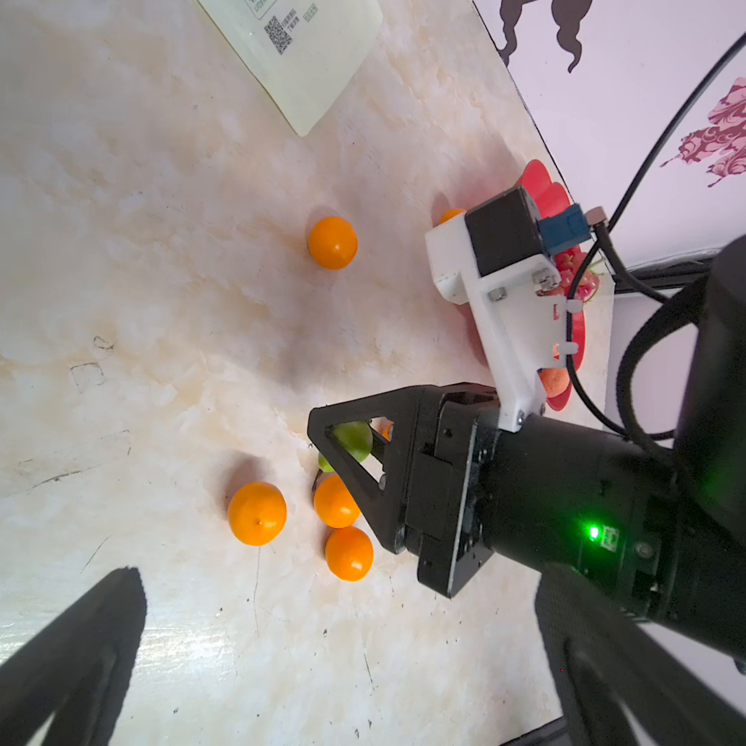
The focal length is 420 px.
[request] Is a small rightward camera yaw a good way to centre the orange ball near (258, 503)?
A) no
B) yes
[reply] A
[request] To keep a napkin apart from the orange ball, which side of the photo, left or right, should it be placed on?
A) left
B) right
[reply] B
